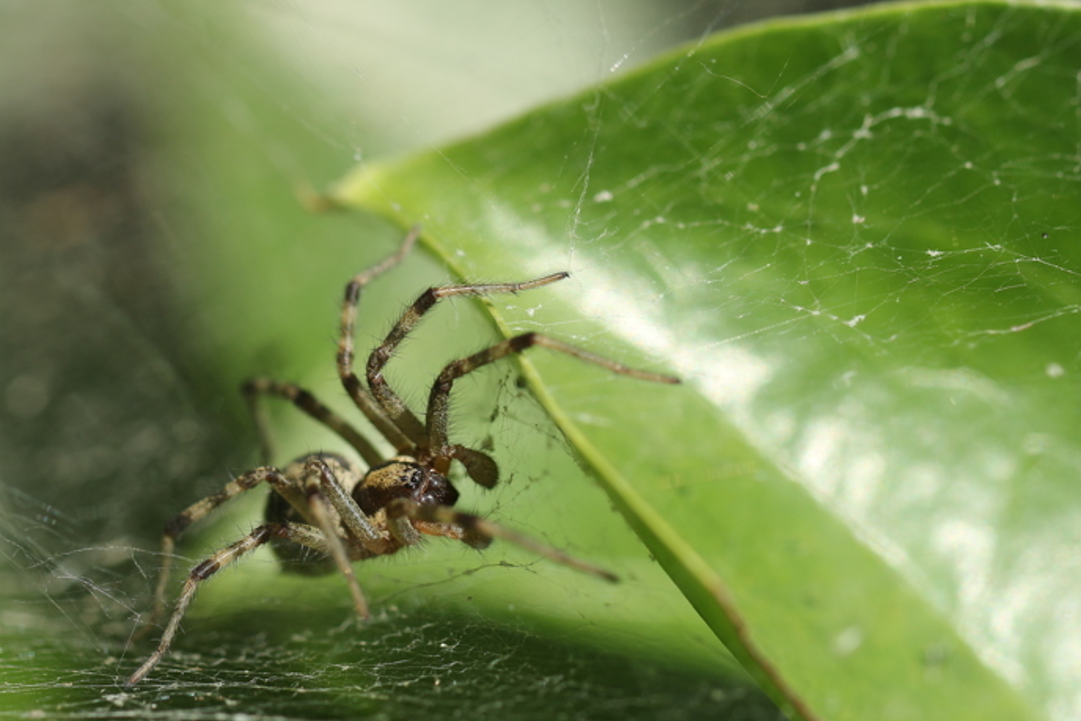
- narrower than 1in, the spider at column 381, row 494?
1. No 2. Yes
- 2. Yes
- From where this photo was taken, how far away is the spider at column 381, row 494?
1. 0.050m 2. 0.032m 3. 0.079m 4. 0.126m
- 1. 0.050m
